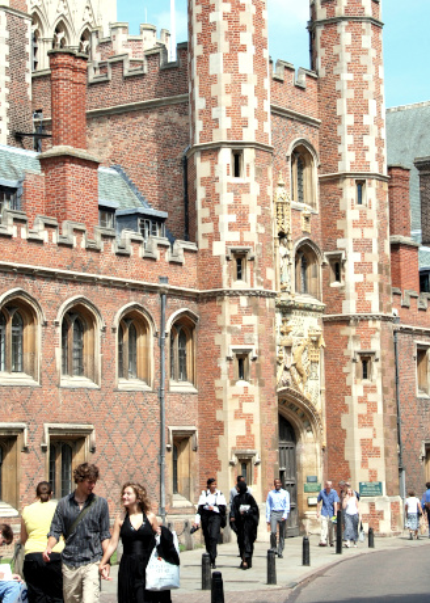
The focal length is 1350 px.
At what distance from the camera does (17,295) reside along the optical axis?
2633cm

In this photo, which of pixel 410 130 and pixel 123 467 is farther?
pixel 410 130

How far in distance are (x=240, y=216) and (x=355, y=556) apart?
831 centimetres

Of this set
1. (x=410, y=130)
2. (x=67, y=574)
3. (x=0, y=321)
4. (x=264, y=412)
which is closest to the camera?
(x=67, y=574)

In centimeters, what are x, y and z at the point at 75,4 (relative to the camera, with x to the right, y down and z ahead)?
(-604, -1284, 5809)

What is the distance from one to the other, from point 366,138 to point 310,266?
379cm

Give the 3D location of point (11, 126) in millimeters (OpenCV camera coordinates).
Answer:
(-5186, -4450, 34263)

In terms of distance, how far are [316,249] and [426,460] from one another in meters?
8.26

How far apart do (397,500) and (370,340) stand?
415 centimetres

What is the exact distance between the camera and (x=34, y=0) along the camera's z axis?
2128 inches

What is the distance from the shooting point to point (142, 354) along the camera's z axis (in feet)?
98.4

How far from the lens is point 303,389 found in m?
33.8

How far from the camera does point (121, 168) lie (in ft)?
113

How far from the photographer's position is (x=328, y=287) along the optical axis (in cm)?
3517

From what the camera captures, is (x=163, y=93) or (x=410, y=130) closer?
(x=163, y=93)

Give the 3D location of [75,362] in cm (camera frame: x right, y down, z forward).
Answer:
(-290, 126, 2815)

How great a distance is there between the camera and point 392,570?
76.8 feet

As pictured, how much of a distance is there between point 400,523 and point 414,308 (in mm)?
6715

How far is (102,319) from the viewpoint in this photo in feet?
93.6

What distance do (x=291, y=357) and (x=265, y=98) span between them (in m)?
6.37

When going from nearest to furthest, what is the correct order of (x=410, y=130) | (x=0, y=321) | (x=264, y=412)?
1. (x=0, y=321)
2. (x=264, y=412)
3. (x=410, y=130)

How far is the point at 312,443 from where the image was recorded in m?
34.6
